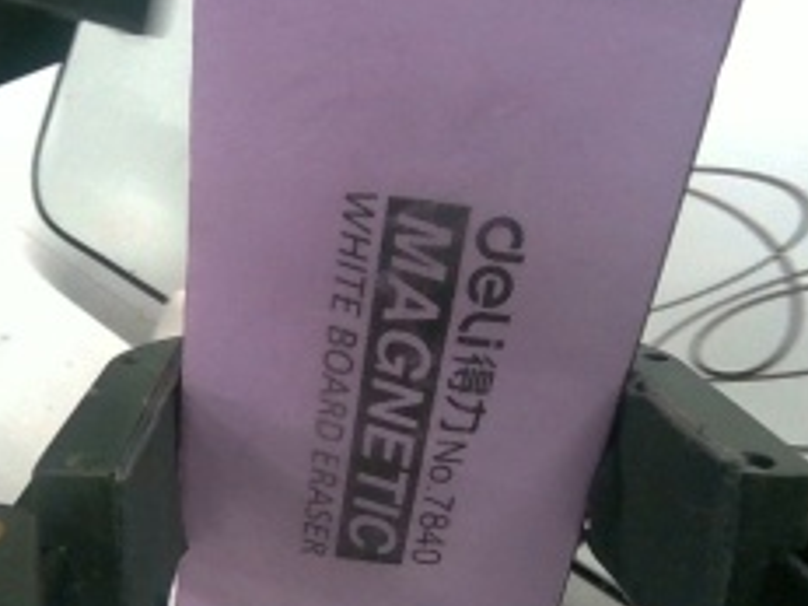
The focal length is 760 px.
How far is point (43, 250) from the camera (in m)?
0.34
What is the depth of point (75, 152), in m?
0.29
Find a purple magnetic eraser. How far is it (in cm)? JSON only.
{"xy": [456, 78], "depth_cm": 7.5}
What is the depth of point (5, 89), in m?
0.48
